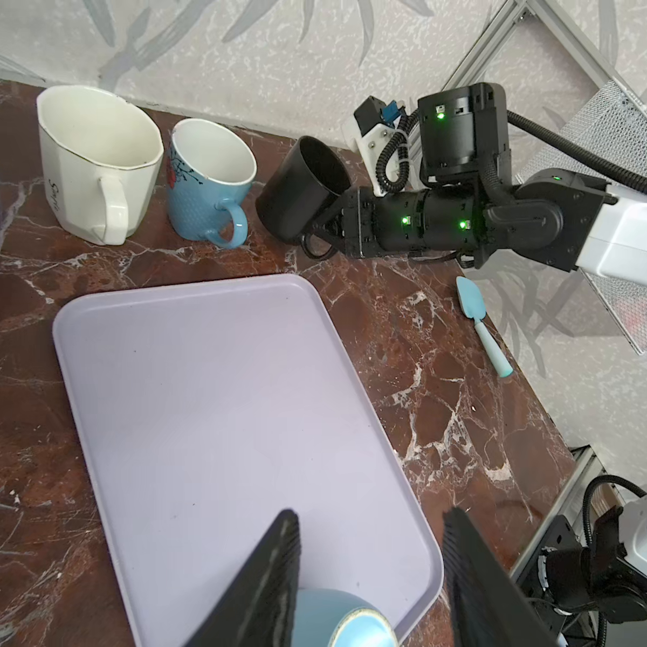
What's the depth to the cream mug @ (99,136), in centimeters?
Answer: about 32.4 cm
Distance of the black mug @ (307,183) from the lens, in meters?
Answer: about 0.403 m
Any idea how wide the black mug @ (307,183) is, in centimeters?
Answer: about 6.8 cm
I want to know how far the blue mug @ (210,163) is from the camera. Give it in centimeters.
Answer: about 40.1 cm
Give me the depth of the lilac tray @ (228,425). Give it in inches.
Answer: about 13.7 in
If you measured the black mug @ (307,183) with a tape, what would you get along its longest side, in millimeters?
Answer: about 124 mm
